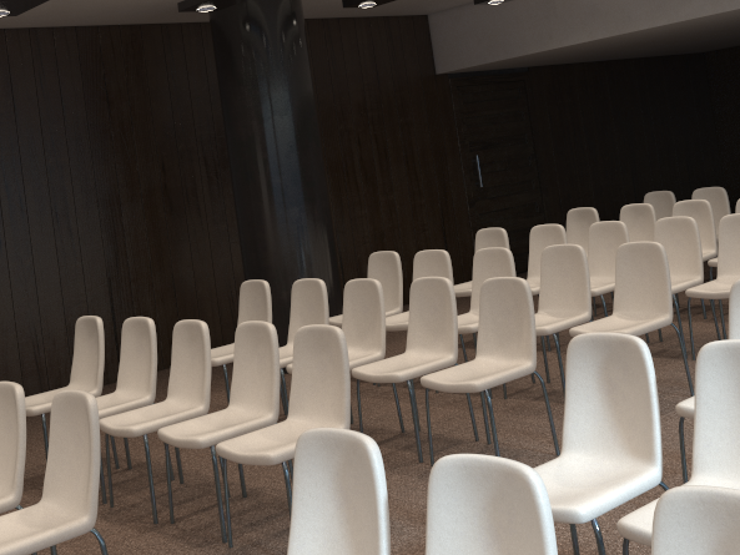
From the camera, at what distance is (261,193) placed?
8923 mm

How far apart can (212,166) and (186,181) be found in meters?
0.32

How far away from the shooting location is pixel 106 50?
9741 mm

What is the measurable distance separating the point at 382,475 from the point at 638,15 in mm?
8062

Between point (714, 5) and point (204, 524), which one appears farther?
point (714, 5)

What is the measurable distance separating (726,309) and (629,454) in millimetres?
5472

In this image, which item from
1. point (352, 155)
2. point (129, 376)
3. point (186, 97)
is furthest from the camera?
point (352, 155)

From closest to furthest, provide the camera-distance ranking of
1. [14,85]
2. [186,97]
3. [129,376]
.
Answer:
[129,376] < [14,85] < [186,97]

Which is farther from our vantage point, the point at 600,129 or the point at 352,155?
the point at 600,129

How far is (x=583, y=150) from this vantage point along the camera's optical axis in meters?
13.9

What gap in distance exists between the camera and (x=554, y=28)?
35.6 ft

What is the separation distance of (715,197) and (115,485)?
20.6 feet

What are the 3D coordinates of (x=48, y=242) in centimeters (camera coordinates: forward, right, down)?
(944, -274, -31)

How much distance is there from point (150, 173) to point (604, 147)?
6599 millimetres

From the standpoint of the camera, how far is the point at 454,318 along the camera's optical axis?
6.24m

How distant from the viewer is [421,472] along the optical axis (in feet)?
19.2

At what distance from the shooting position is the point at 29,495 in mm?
6558

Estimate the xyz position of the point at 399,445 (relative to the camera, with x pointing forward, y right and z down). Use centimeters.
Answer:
(640, 17, 93)

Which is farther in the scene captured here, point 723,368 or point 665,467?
point 665,467

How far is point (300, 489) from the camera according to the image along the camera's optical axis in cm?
327

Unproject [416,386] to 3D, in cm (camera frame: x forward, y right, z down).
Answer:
(789, 33, 74)

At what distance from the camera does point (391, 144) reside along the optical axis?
38.9ft

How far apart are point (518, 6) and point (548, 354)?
4.46m
